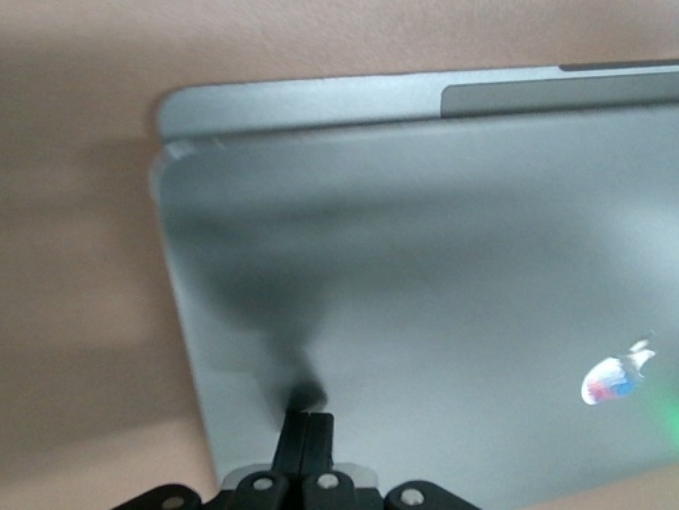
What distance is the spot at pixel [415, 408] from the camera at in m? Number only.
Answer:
0.211
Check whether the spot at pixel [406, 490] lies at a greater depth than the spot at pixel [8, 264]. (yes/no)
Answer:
no
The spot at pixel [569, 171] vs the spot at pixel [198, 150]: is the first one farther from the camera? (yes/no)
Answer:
yes
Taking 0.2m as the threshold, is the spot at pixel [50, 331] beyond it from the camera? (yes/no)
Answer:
no
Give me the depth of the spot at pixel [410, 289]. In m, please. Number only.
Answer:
0.185
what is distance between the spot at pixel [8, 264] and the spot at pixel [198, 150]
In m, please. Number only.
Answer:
0.068
